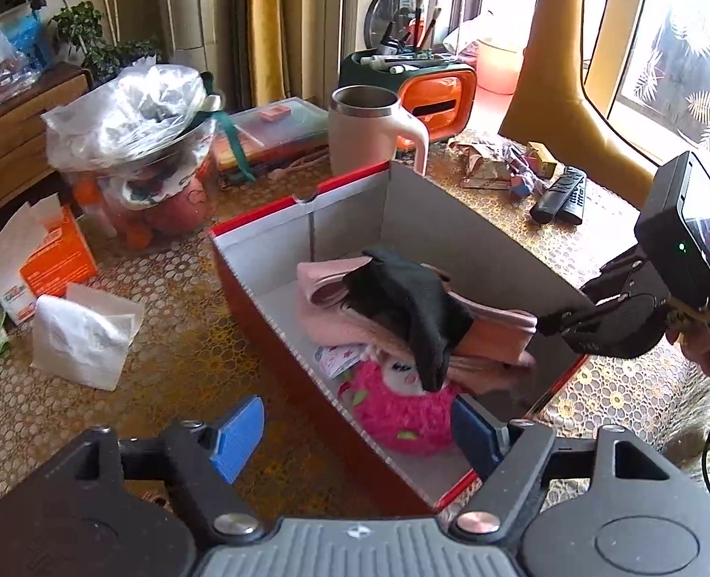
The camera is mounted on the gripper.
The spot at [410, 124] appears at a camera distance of 48.3 cm.
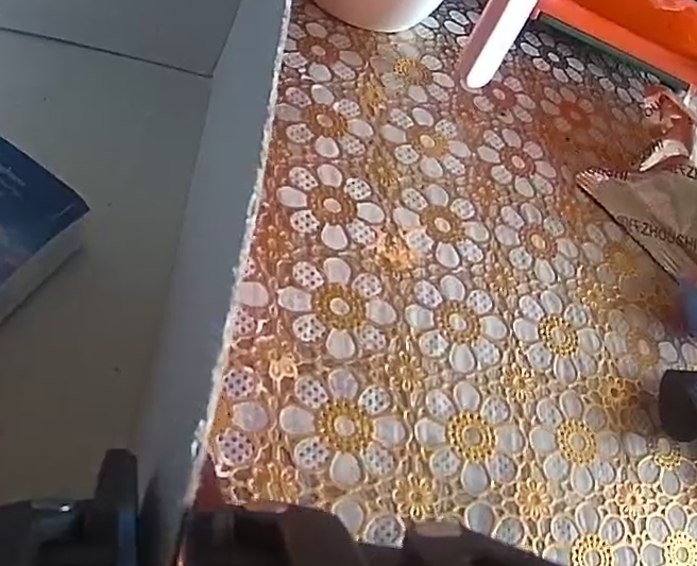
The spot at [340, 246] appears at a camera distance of 30.2 cm.
